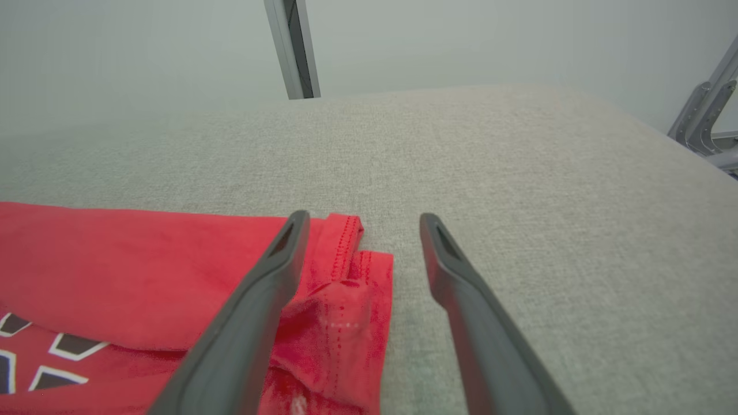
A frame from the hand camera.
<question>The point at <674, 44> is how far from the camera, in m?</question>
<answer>0.58m</answer>
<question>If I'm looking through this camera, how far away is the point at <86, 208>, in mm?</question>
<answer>201mm</answer>
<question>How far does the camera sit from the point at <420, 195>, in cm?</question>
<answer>19cm</answer>
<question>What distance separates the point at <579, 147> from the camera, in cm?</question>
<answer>23cm</answer>
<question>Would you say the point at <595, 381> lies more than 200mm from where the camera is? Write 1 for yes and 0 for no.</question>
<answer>0</answer>
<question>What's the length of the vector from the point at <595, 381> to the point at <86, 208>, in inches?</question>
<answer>13in</answer>
